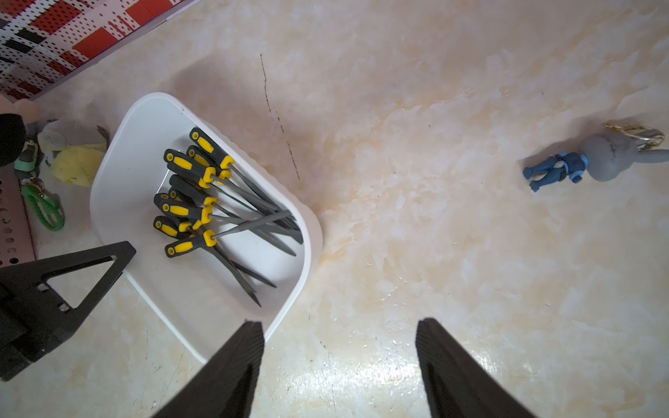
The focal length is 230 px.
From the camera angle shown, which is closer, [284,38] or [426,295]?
[426,295]

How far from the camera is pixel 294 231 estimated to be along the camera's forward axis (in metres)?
0.258

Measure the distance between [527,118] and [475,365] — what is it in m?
0.223

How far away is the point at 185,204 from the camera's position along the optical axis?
0.273 meters

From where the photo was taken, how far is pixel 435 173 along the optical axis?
0.744 feet

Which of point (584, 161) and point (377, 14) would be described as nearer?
point (584, 161)

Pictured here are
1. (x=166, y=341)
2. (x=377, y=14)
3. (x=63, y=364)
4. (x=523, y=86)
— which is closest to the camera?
(x=523, y=86)

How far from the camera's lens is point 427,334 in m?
0.088

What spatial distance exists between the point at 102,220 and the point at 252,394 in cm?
27.8

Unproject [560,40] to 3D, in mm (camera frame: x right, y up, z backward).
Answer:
(195, 134, -202)

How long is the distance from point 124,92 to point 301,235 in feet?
1.072

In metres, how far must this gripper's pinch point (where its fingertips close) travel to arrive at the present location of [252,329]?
0.034

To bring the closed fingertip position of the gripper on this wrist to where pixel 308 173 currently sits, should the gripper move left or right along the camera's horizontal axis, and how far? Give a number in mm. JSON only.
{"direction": "left", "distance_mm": 31}

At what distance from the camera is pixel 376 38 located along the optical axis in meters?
0.243

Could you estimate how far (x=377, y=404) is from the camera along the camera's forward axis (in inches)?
9.35

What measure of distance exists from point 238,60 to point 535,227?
1.168 ft

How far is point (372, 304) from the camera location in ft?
0.789

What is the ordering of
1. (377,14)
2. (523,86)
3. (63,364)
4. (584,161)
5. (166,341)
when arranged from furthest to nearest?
(63,364) → (166,341) → (377,14) → (523,86) → (584,161)

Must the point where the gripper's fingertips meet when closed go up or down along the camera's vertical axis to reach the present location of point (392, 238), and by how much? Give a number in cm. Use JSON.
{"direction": "up", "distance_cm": 2.1}

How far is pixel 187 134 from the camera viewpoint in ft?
0.949

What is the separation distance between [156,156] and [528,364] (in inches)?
17.16

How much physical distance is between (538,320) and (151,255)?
0.390 m

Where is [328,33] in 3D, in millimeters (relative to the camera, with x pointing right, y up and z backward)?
(-8, 176, -256)

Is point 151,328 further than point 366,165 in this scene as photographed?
Yes

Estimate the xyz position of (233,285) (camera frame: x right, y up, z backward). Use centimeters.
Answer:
(-12.1, -8.8, -27.9)

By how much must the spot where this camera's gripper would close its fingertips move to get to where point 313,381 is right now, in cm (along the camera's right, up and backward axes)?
(-2.5, -12.8, -16.0)

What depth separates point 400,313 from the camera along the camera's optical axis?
23.3cm
